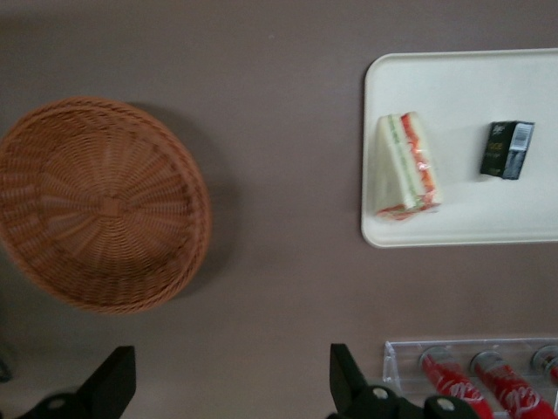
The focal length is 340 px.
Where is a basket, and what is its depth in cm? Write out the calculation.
Pixel: (100, 203)
Opposite edges: (105, 100), (105, 312)
Span in pixels = 312 - 100 = 212 px
Physical span ≈ 28.5 cm
Distance from the camera = focal length × physical span / span in pixels = 340 × 28.5 / 212 = 45.7 cm
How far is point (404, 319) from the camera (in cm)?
54.2
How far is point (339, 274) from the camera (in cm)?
52.5
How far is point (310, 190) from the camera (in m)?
0.495
